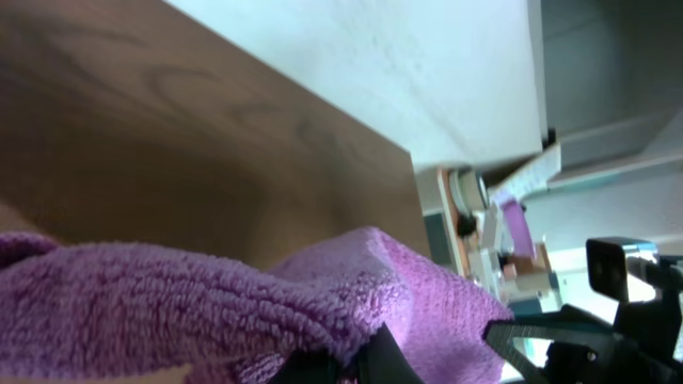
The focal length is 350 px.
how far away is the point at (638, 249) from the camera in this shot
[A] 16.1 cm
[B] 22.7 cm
[B]
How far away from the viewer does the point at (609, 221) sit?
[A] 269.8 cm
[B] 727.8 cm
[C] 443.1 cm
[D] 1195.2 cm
[A]
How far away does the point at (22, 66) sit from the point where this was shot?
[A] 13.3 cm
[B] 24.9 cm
[B]
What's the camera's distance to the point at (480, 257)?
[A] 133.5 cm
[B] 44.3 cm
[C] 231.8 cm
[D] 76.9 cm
[A]
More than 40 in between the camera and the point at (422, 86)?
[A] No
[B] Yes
[A]
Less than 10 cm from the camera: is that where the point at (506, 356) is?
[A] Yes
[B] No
[B]
